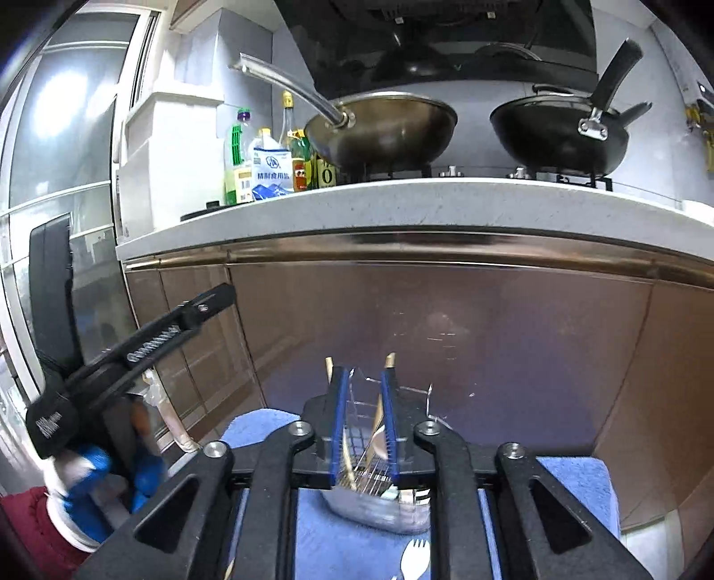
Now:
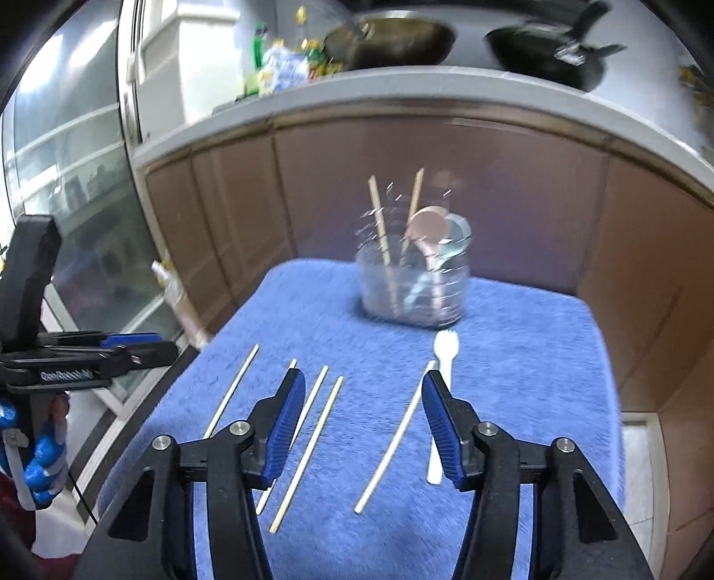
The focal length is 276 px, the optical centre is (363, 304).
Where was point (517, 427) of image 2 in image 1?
out of view
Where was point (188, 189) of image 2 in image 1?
[160, 301]
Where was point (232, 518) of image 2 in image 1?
on the gripper
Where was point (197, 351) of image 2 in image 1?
[183, 451]
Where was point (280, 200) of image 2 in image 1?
[243, 342]
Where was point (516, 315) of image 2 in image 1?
hidden
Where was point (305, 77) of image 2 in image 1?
[289, 176]
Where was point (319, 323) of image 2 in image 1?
hidden
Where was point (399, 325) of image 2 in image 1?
[363, 527]
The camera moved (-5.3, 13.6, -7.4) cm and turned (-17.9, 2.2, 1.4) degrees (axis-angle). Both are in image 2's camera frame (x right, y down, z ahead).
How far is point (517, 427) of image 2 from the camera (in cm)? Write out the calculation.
Same point in image 1: out of view, so can't triangulate
Depth ≈ 23.4 cm
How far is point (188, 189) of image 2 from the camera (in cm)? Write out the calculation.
Same point in image 1: (160, 301)
Lens distortion: too large to triangulate
Depth ≈ 53.5 cm
